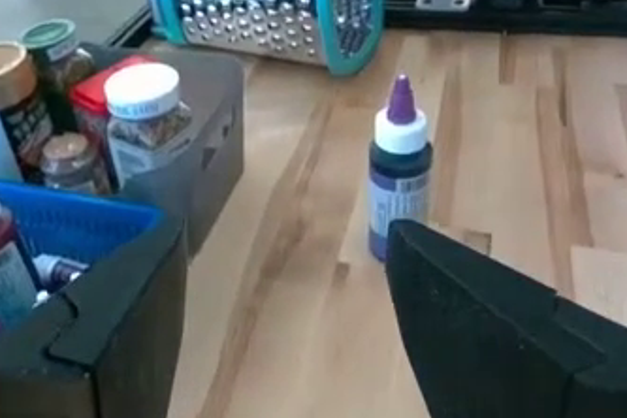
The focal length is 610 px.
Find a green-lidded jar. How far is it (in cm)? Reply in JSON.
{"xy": [49, 38], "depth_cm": 43.3}
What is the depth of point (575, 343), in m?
0.063
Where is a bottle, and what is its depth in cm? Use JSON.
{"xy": [401, 149], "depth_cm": 32.3}
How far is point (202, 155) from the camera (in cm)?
38.1
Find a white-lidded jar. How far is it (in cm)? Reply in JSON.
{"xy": [149, 128], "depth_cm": 36.0}
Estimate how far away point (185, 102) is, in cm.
40.7
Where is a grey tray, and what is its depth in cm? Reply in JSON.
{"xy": [183, 187], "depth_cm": 36.9}
